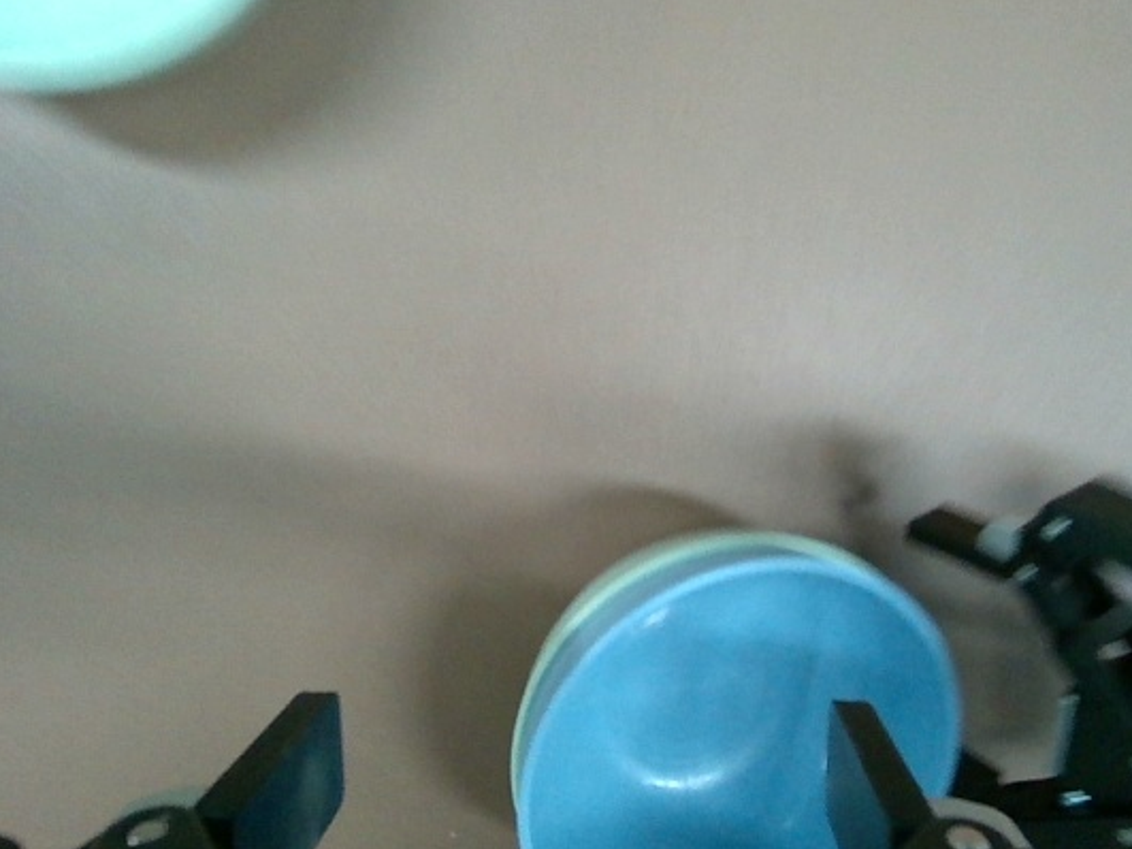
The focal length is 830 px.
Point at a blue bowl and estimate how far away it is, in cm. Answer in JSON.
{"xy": [685, 683], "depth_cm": 27.7}
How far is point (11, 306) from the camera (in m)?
0.234
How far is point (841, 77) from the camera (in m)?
0.269
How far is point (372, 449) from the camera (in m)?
0.260
